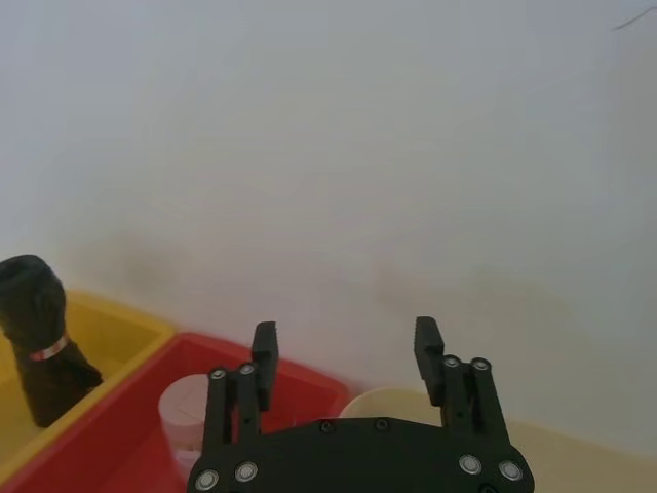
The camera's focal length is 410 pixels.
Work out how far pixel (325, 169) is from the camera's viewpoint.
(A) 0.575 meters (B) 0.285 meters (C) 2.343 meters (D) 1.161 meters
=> B
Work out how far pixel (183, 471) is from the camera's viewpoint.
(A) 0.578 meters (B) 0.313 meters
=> B
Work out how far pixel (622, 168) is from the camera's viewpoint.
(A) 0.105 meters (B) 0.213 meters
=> B
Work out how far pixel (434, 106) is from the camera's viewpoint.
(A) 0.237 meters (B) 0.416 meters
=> A
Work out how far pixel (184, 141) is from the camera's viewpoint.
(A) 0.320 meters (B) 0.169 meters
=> A
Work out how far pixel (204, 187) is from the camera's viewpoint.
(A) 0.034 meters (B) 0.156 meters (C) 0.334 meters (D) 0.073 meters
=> C
